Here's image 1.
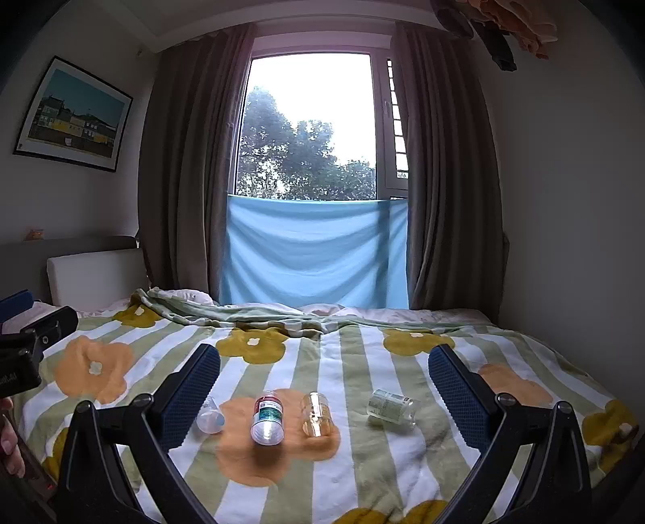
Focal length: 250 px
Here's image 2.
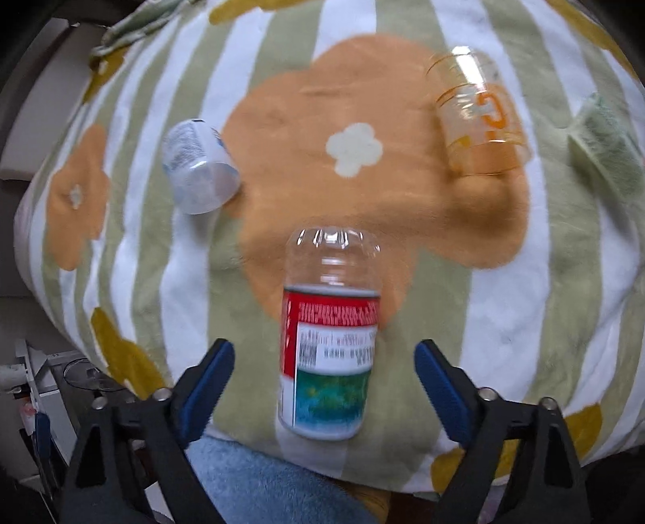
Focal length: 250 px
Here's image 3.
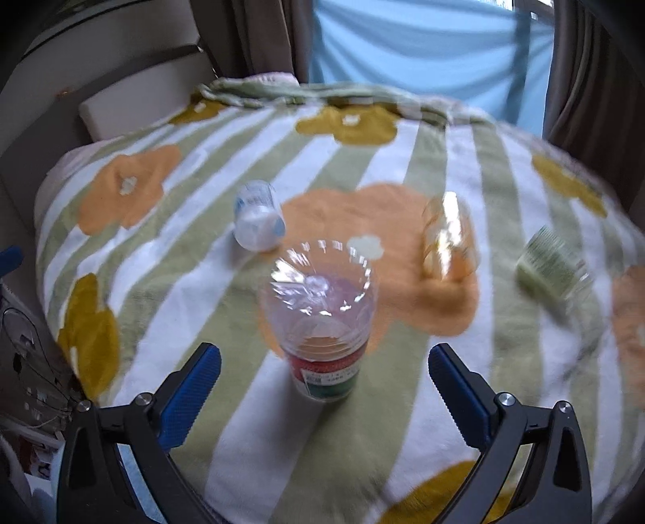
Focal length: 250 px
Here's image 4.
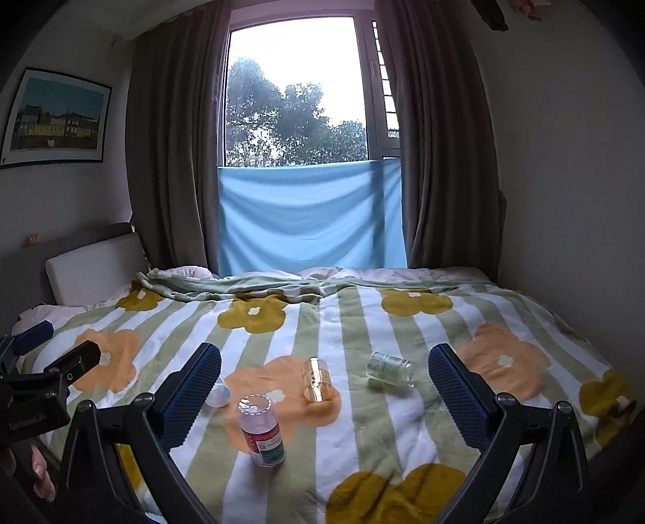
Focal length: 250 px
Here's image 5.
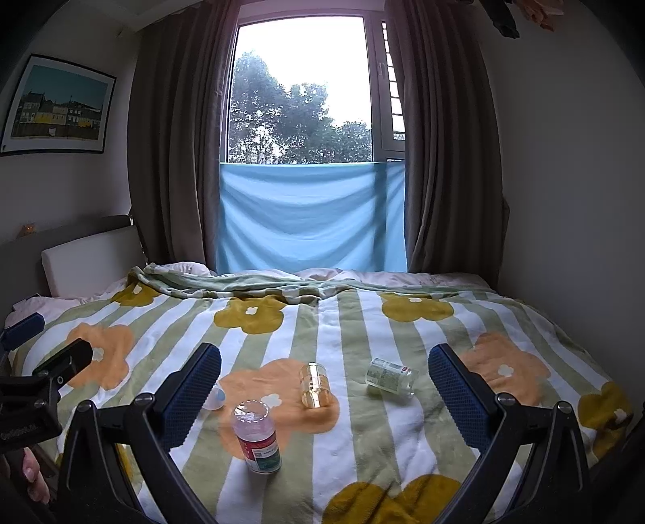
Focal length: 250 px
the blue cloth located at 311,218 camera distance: 133 centimeters
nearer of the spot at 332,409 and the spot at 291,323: The spot at 332,409
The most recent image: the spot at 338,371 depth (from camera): 56 centimeters
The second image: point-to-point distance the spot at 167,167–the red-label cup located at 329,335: 18 centimeters
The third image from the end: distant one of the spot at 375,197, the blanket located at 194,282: The spot at 375,197
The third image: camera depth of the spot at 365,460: 15 centimeters
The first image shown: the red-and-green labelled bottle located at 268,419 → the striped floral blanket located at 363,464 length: 19 centimeters
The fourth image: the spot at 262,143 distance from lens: 125 centimeters
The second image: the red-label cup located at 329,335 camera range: 13 centimeters
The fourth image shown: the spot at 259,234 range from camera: 138 centimeters
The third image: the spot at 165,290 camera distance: 26 centimeters
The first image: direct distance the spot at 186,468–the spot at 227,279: 120 centimeters
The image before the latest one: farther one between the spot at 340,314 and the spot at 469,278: The spot at 469,278
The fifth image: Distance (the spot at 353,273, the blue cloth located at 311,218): 42 centimeters
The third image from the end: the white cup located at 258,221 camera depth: 27 centimeters
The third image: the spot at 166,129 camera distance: 55 centimeters
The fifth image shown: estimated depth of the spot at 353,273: 112 centimeters
